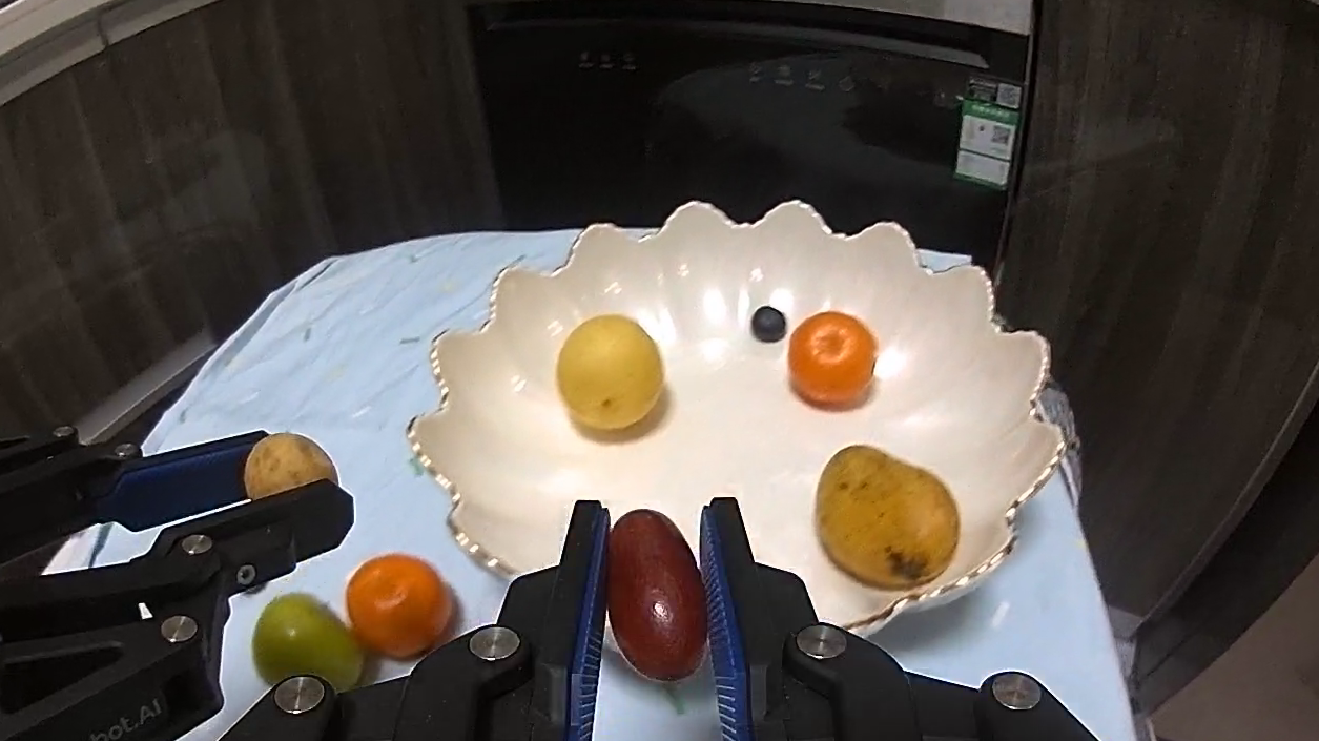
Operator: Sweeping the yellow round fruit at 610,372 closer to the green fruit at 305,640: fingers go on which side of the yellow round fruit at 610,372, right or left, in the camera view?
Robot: right
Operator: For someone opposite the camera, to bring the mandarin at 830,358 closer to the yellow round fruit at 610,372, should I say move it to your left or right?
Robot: right
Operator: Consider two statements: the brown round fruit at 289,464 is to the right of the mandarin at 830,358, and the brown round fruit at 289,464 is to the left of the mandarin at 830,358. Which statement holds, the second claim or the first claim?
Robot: the second claim
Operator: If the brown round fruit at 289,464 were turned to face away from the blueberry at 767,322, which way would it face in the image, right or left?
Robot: left
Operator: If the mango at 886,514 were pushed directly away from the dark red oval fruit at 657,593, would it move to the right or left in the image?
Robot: right
